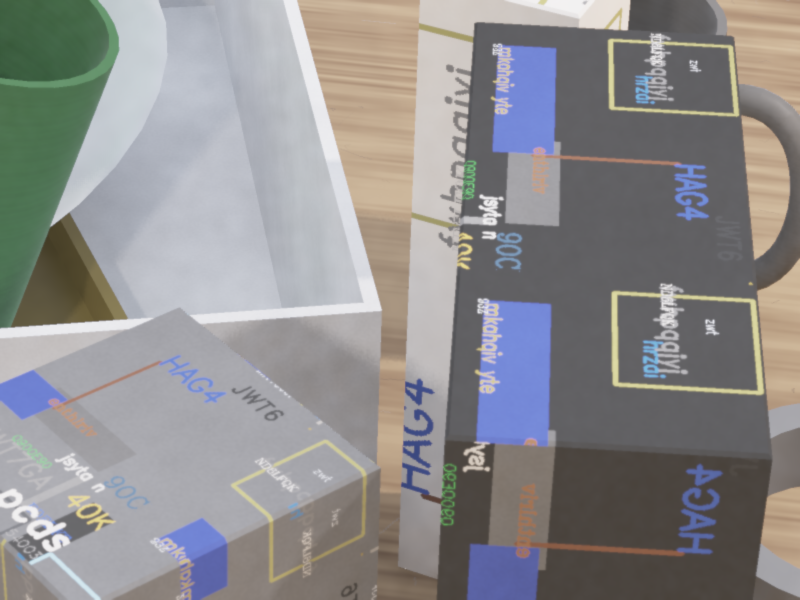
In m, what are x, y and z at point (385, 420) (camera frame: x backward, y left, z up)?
(-0.847, 0.005, -0.038)

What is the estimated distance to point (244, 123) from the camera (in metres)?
0.972

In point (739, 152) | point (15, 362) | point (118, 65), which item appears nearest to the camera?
point (739, 152)

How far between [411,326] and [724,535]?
0.781ft

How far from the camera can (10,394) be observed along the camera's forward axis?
0.523 metres

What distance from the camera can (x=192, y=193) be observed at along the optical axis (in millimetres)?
946

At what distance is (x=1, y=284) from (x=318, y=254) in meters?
0.093

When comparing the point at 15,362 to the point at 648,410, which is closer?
the point at 648,410

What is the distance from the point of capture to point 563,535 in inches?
20.15

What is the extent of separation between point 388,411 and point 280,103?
0.104 m

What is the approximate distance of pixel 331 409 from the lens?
0.705 meters

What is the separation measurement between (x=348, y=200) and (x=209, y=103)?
27.5 centimetres

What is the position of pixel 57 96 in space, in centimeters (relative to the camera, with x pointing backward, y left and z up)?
(-72.3, 9.3, 5.5)

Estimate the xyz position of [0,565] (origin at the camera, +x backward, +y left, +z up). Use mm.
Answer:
(-492, 74, -49)

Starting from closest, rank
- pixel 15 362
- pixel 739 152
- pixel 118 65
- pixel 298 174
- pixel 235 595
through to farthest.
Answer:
pixel 235 595
pixel 739 152
pixel 15 362
pixel 298 174
pixel 118 65

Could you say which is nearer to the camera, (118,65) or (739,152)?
(739,152)

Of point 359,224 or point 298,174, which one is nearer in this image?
point 298,174

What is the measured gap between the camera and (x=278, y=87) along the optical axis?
2.799 ft

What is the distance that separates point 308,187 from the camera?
0.793m

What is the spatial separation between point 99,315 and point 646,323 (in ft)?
1.202

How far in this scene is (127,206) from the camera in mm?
938

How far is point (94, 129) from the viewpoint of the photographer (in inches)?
34.88

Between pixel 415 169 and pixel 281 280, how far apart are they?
18.5cm
